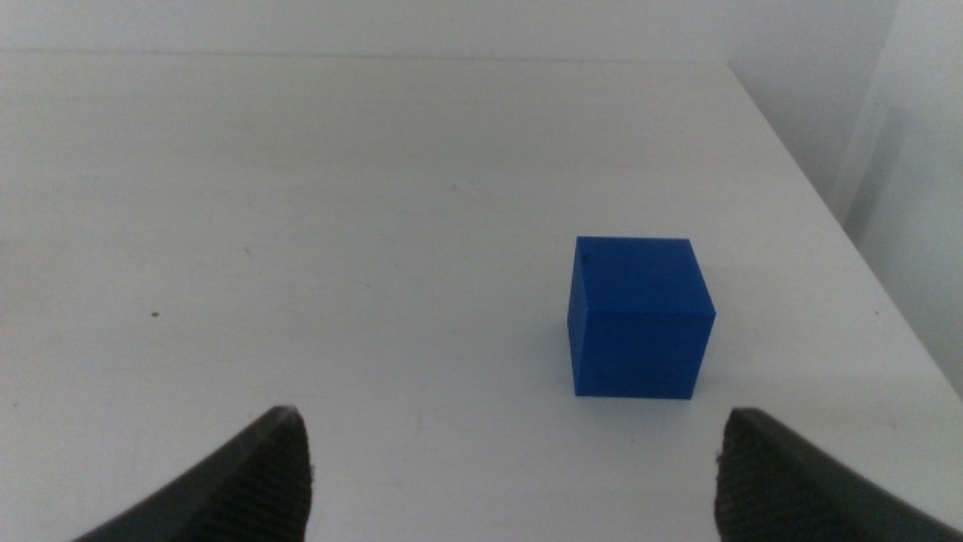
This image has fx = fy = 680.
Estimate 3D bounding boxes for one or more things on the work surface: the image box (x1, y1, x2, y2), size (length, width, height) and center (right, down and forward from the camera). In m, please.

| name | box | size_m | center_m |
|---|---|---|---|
| blue cube | [567, 236, 715, 399] | [0.055, 0.046, 0.055] | [0.066, 0.023, 0.305] |

